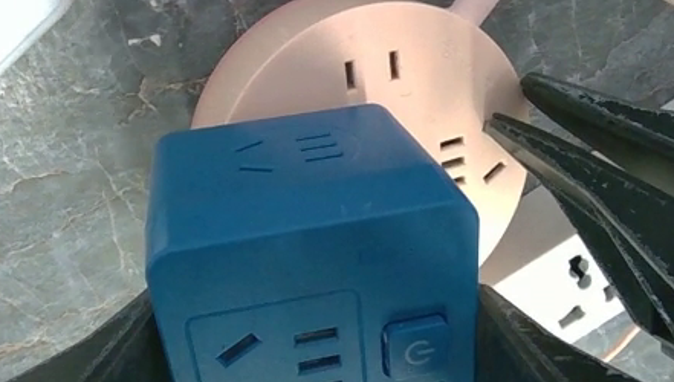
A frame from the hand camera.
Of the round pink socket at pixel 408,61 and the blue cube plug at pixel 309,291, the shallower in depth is the blue cube plug.
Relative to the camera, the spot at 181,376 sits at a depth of 116 millimetres.
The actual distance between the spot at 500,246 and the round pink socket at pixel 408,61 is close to 88 millimetres.
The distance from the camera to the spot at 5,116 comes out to 186 millimetres.
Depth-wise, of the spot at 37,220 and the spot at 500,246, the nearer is the spot at 37,220.
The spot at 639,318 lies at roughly 189 millimetres from the camera.
